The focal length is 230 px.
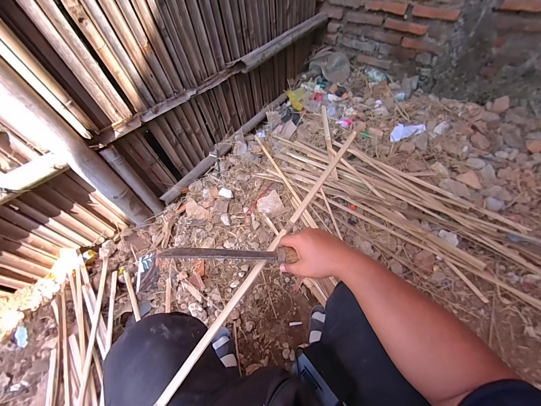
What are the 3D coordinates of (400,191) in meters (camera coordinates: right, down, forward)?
(0.526, -0.045, 0.918)

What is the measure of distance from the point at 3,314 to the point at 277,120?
52.03 inches

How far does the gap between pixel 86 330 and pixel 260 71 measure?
128.2cm

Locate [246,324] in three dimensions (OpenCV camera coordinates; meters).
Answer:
(-0.079, 0.402, 0.755)

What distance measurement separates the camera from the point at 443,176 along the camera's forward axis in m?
0.96

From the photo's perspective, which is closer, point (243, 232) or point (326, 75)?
point (243, 232)

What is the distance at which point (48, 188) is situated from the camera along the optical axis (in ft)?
2.25

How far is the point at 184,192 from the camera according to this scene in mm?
979

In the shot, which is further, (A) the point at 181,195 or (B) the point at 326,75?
(B) the point at 326,75

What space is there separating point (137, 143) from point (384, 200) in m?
0.96

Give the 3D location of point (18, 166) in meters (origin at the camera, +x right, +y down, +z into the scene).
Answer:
(-0.681, -0.098, 0.616)

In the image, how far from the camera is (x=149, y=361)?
35.6 cm

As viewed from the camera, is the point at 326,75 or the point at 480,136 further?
the point at 326,75

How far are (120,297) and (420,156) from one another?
1353 millimetres

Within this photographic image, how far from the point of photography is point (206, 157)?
1066 mm

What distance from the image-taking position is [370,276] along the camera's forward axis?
0.34m

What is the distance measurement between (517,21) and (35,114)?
1811 mm

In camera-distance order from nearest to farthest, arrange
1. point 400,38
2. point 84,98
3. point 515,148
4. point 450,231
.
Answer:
point 84,98 < point 450,231 < point 515,148 < point 400,38

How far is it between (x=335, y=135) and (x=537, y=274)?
91.2 cm

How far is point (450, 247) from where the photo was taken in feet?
2.59

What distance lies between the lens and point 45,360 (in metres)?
0.67

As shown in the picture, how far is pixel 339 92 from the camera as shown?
4.500ft

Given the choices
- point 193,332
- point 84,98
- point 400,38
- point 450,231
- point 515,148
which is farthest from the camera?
point 400,38
